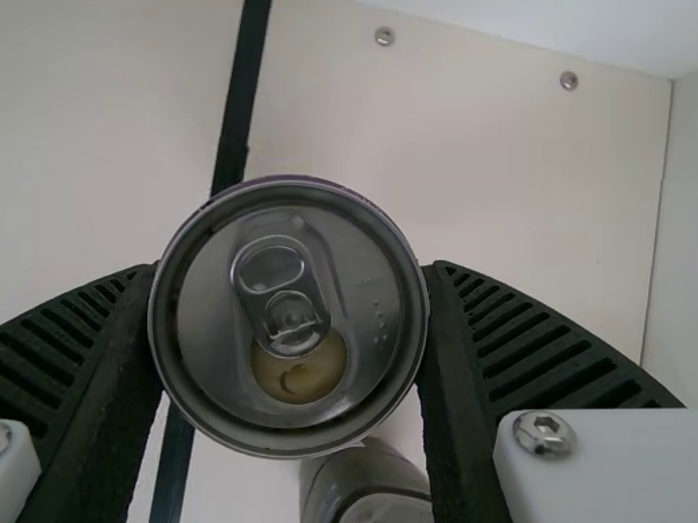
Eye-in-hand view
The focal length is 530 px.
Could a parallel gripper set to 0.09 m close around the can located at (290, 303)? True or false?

true

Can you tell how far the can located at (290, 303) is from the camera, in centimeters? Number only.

9.8

